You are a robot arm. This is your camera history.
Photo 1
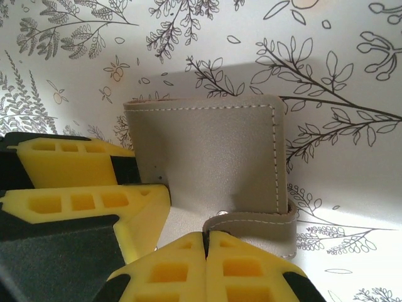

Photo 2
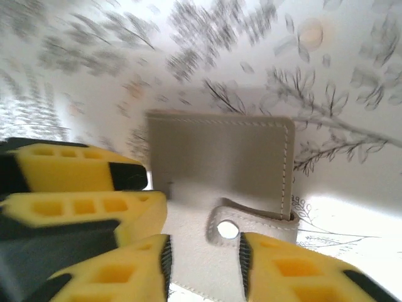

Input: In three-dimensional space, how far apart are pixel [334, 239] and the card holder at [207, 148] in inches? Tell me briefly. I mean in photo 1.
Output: I'd say 2.6in.
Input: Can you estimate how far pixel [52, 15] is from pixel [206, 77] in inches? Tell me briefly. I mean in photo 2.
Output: Looks like 4.8in.
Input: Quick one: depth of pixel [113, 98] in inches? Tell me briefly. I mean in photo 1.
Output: Approximately 5.5in.
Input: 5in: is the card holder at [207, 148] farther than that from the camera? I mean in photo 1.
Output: nope
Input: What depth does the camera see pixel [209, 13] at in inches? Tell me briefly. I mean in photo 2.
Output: Somewhere near 4.4in.
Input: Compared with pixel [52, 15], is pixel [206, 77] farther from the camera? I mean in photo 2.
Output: nope
